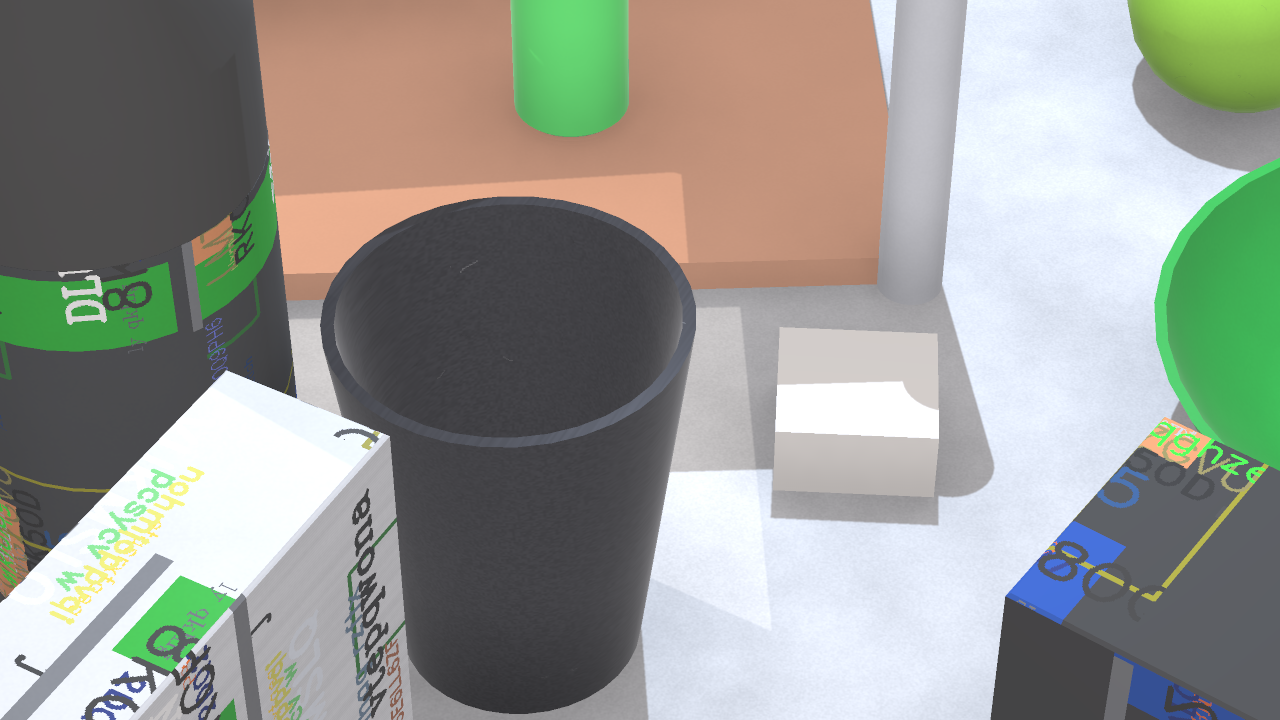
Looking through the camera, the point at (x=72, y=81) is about fifty-seven centimetres away.
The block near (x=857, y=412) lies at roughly seventy-five centimetres from the camera.
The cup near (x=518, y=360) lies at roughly seventy-one centimetres from the camera.
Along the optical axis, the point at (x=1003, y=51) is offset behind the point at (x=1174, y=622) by twenty-seven centimetres.
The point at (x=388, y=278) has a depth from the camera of sixty-eight centimetres.
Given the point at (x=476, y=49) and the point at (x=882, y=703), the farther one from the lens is the point at (x=476, y=49).
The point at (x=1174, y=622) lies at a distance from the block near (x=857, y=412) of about fifteen centimetres.
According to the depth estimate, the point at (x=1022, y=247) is eighty-three centimetres from the camera.
